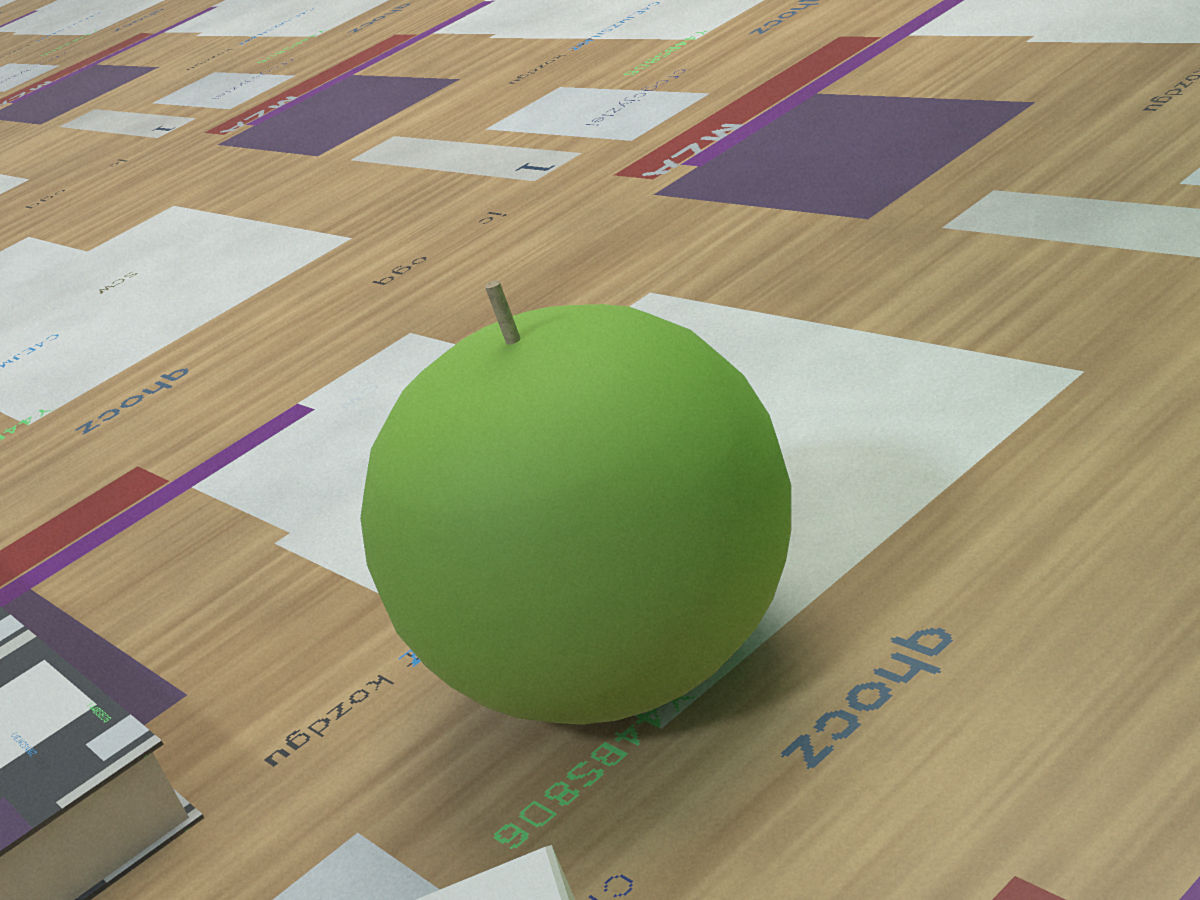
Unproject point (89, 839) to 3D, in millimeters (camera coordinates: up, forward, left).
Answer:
(-67, 287, 87)

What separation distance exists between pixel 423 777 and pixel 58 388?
27.3cm

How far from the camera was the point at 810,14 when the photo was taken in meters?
0.611

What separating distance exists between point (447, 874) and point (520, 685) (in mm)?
33

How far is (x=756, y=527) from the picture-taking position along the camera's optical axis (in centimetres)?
26.1

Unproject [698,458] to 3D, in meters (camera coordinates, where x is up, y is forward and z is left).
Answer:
(-0.001, 0.254, -0.015)

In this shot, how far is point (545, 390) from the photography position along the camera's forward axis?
0.255 metres

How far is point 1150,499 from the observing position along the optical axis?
29.4 centimetres

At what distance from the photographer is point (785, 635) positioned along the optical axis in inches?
11.51

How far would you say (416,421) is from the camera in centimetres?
26.4

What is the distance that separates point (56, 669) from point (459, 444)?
0.381 ft

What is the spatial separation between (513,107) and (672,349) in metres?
0.380

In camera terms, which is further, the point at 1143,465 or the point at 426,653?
the point at 1143,465

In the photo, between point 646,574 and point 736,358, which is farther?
point 736,358

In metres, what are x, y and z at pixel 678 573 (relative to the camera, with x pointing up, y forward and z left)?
(-0.019, 0.252, -0.012)

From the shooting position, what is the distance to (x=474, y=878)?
8.03 inches

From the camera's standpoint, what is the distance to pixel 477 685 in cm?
26.5

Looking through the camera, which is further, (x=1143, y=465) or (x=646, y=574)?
(x=1143, y=465)

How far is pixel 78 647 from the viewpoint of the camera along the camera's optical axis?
0.368 metres

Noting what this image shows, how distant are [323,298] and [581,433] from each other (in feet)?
0.906

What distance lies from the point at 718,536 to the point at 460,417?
0.043 m

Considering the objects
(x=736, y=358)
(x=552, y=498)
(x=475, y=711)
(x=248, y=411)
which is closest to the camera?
(x=552, y=498)

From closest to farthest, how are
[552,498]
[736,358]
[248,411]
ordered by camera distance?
[552,498]
[736,358]
[248,411]
